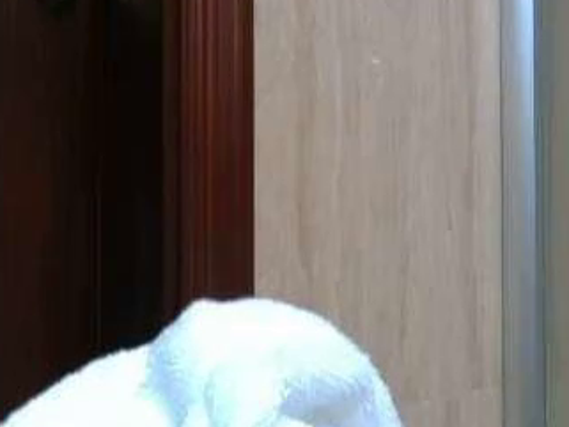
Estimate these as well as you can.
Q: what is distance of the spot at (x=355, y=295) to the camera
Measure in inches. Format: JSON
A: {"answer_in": 24.0}
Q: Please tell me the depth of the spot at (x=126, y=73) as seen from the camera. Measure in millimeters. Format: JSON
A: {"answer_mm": 493}
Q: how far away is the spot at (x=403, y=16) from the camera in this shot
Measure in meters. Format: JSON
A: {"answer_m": 0.696}
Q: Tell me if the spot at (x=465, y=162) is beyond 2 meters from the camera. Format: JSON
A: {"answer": false}
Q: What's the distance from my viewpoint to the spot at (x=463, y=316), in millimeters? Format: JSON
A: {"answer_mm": 768}
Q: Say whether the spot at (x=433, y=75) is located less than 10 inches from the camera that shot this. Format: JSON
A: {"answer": false}
